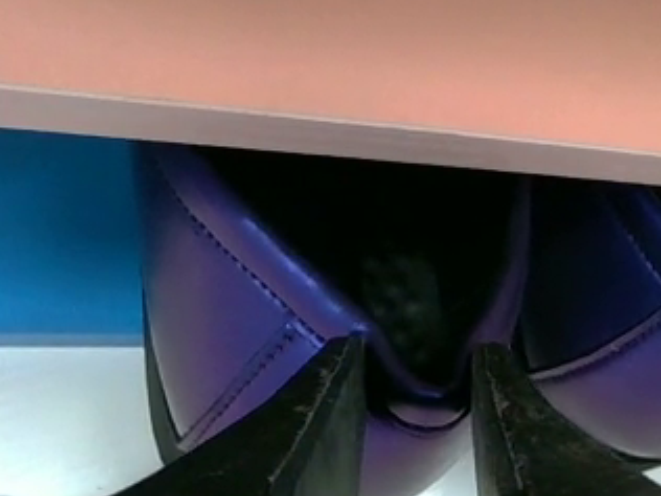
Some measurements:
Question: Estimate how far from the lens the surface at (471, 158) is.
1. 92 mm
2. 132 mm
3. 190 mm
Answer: 2

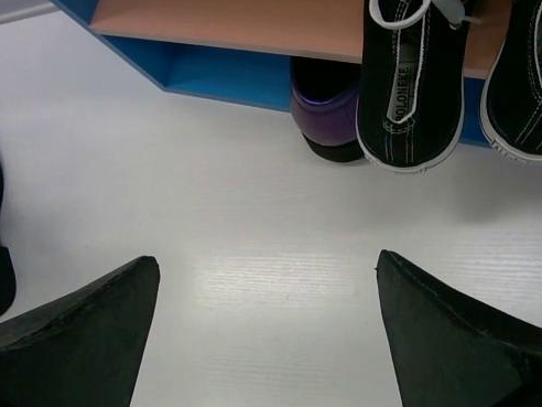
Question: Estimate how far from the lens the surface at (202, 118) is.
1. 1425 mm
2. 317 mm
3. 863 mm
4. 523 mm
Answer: 4

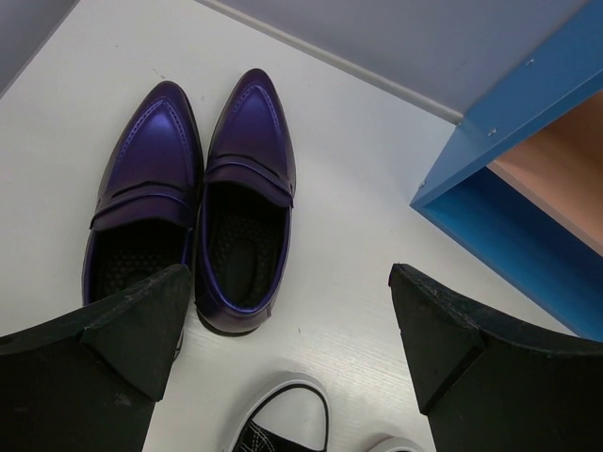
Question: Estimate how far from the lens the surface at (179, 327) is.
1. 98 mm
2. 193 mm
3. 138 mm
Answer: 3

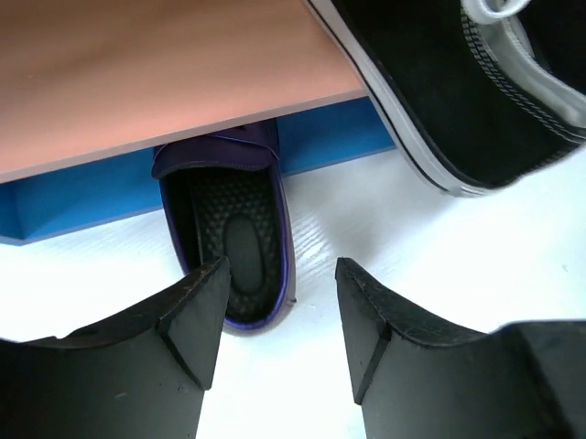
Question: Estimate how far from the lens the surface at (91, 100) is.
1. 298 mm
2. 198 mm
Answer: 2

